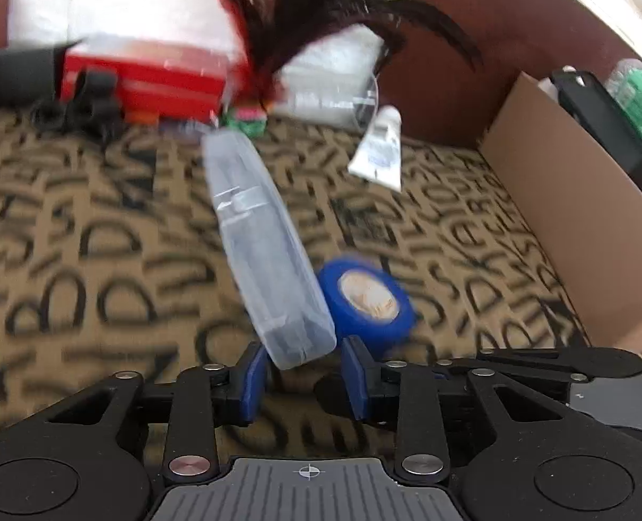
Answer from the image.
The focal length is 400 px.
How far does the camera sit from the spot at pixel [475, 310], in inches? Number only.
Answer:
10.1
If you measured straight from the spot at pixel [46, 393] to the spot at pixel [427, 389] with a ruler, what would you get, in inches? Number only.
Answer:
5.9
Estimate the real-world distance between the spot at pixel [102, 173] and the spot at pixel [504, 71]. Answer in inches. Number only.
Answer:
16.6
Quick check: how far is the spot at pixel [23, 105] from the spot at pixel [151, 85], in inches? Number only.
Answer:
4.6
